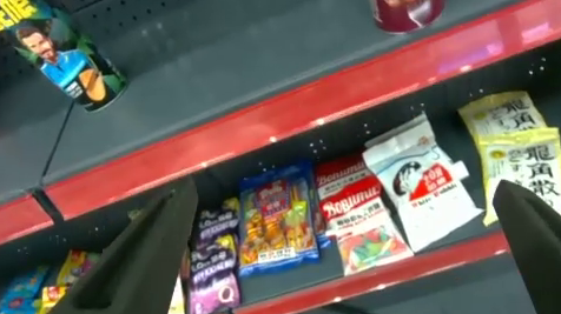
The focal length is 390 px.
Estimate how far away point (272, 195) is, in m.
0.810
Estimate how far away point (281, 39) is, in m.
0.417
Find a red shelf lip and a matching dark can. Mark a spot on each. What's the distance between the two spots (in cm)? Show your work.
Red shelf lip: at (550, 15), depth ≈ 32.8 cm
Matching dark can: at (417, 14), depth ≈ 33.1 cm
Gap in the image plane ≈ 11.2 cm
Depth gap = 33.1 - 32.8 = 0.3 cm
Straight-line distance = √(gap in the image plane² + depth gap²) = √(11.2² + 0.3²) = 11.2 cm
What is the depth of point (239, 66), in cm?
41.4
